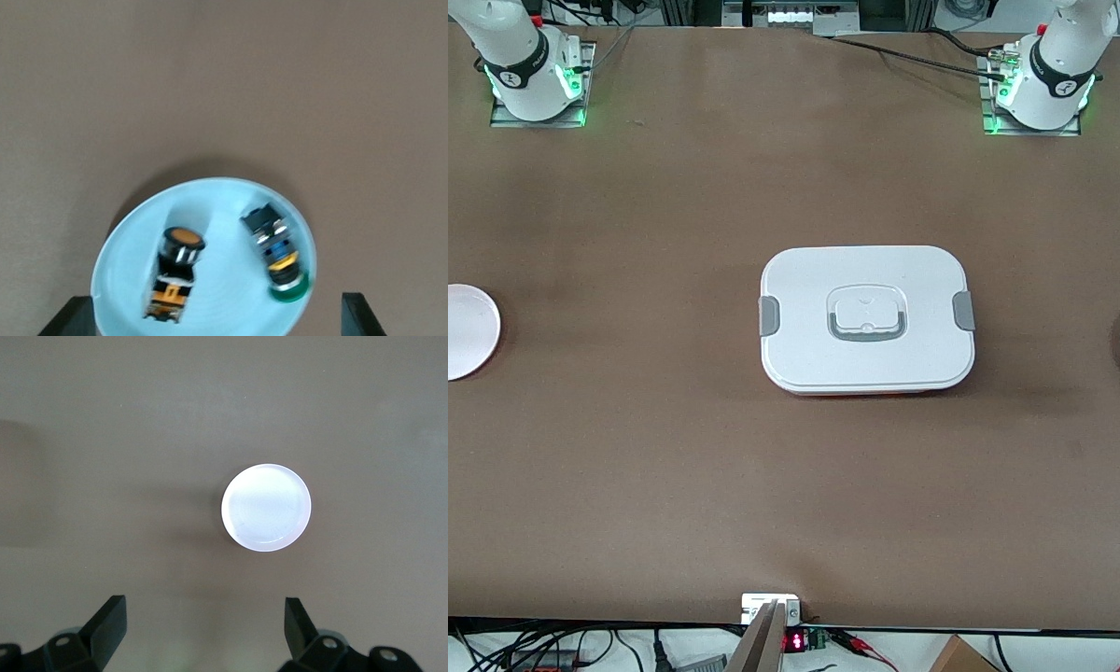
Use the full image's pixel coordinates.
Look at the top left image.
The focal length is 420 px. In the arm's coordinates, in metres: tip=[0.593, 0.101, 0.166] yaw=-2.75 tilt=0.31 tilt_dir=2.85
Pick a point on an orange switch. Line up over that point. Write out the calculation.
Orange switch: pixel (173, 271)
Going straight down, the gripper lands at: (178, 164)
Gap right in the picture ≈ -0.012 m
Gap up in the picture ≈ -0.071 m
Picture right, in the arm's axes = (cos(yaw), sin(yaw)) = (cos(-2.75), sin(-2.75)) = (-0.924, -0.382)
Picture up, in the arm's axes = (-sin(yaw), cos(yaw)) = (0.382, -0.924)
Move = gap right × picture right + gap up × picture up = -0.012 × (-0.924, -0.382) + (-0.071) × (0.382, -0.924) = (-0.016, 0.070) m
Target = tip + move = (0.593, 0.101) + (-0.016, 0.070) = (0.577, 0.171) m
Length of the move = √((-0.016)² + 0.070²) = 0.072 m
Lined up already (within 0.02 m)? 0.072 ≥ 0.02, so no
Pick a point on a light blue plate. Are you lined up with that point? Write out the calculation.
Light blue plate: pixel (124, 334)
Going straight down, the gripper lands at: (178, 164)
Gap right in the picture ≈ -0.057 m
Gap up in the picture ≈ -0.142 m
Picture right, in the arm's axes = (cos(yaw), sin(yaw)) = (cos(-2.75), sin(-2.75)) = (-0.924, -0.382)
Picture up, in the arm's axes = (-sin(yaw), cos(yaw)) = (0.382, -0.924)
Move = gap right × picture right + gap up × picture up = -0.057 × (-0.924, -0.382) + (-0.142) × (0.382, -0.924) = (-0.002, 0.153) m
Target = tip + move = (0.593, 0.101) + (-0.002, 0.153) = (0.591, 0.254) m
Length of the move = √((-0.002)² + 0.153²) = 0.153 m
Lined up (within 0.02 m)? 0.153 ≥ 0.02, so no
